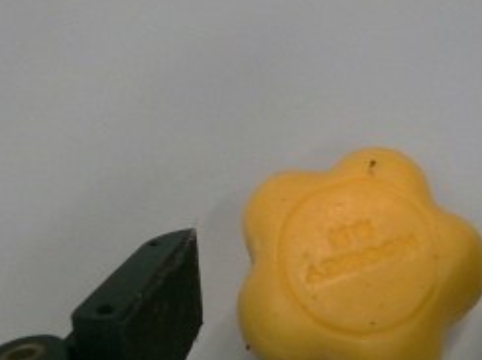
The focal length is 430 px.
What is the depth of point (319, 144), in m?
0.153
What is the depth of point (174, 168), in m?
0.151
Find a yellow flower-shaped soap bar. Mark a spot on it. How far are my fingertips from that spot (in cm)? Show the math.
Where the fingertips would meet: pixel (343, 258), depth ≈ 11.4 cm
Yellow flower-shaped soap bar: pixel (368, 276), depth ≈ 10.0 cm
Forward = object depth - fingertip depth = 10.0 - 11.4 = -1.4 cm
Right of the fingertips ≈ 0.5 cm
Down from the fingertips ≈ 0.3 cm
Total distance = sqrt(forward^2 + right^2 + down^2) = sqrt((-1.4)^2 + 0.5^2 + 0.3^2) = 1.5 cm
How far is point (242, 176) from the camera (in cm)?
14.9
